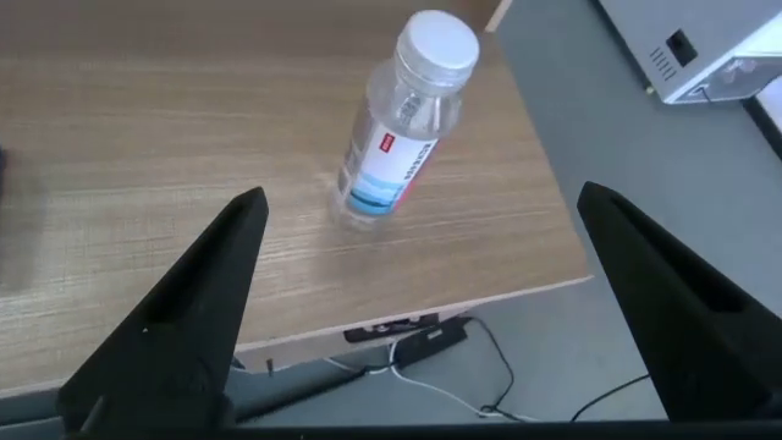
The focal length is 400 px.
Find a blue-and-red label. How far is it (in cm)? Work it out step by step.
Pixel: (394, 169)
Endpoints: (351, 148), (409, 182)
Apparent size = sqrt((409 - 351)**2 + (182 - 148)**2) = 67 px
Physical size ~ 4.5 cm
Distance from the camera = focal length * physical size / apparent size = 400 * 4.5 / 67 = 26.9 cm
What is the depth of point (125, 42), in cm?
36.7
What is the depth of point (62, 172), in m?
0.30
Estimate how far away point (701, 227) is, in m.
1.58
